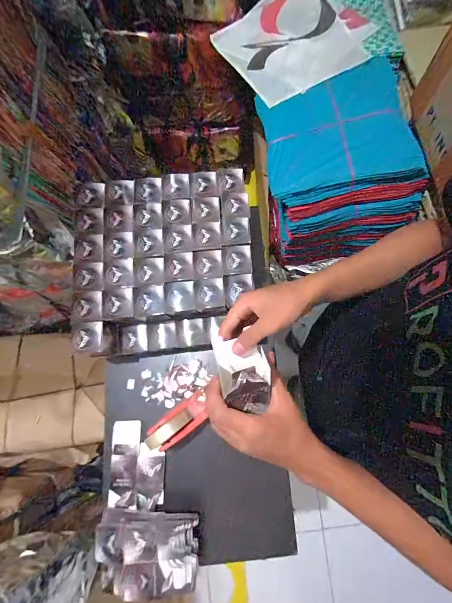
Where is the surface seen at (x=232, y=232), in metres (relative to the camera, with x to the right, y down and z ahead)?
(0.020, -0.143, 0.596)

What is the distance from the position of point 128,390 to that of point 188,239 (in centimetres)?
36.9

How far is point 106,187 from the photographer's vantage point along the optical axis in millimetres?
647

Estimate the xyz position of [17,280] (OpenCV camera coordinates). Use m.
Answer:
(-0.519, -0.055, 0.790)

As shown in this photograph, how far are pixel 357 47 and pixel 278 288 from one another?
841mm

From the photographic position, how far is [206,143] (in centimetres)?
128.9

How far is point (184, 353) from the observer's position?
694 millimetres

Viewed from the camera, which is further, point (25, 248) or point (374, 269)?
point (25, 248)

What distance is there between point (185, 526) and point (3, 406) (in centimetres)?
85.6

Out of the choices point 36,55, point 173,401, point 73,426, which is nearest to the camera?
point 173,401

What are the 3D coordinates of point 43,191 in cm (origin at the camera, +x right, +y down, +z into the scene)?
(-42.5, -26.2, 73.4)

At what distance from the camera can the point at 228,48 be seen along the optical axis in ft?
2.690

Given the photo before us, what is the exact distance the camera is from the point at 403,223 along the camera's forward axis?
0.797 m

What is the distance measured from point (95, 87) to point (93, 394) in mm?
1102

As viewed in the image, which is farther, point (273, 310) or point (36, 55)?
point (36, 55)

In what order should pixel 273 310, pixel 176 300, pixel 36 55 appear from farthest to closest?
1. pixel 36 55
2. pixel 176 300
3. pixel 273 310

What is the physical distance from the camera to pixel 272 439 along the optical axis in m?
0.337

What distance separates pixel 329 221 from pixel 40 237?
0.720 m

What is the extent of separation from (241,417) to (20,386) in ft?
3.540

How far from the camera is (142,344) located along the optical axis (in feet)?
2.143

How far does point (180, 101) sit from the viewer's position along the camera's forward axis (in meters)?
1.124

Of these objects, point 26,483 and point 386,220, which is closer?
point 386,220

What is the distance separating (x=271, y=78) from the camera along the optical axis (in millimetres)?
811
